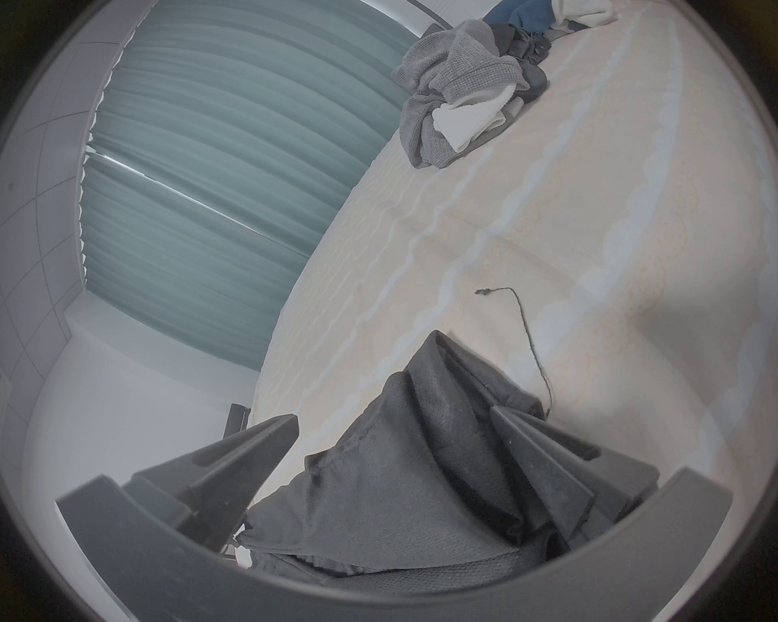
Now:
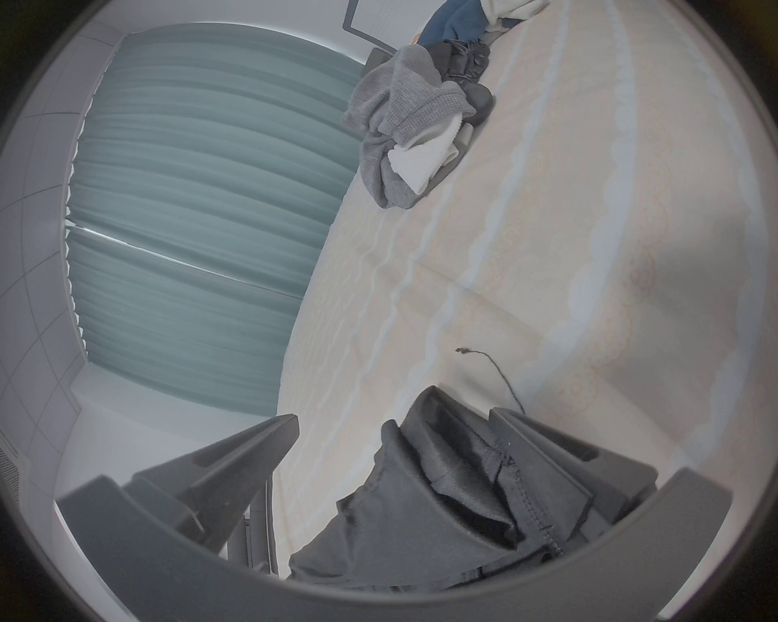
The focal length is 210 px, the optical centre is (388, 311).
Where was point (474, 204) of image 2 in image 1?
[514, 164]
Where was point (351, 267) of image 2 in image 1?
[369, 222]
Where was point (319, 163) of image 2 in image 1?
[353, 124]
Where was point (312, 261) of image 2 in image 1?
[327, 221]
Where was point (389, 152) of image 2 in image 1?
[434, 110]
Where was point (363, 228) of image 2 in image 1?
[389, 186]
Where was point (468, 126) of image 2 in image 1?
[519, 100]
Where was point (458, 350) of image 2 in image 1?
[478, 292]
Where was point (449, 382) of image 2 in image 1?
[460, 327]
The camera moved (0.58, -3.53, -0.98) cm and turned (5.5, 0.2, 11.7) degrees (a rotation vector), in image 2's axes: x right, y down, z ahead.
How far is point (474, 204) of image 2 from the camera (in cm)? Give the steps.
Same point in image 1: (514, 164)
Lens distortion: too large to triangulate
Estimated depth ≈ 15.3 cm
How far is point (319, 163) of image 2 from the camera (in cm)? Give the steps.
Same point in image 1: (353, 124)
Lens distortion: too large to triangulate
Estimated depth ≈ 113.1 cm
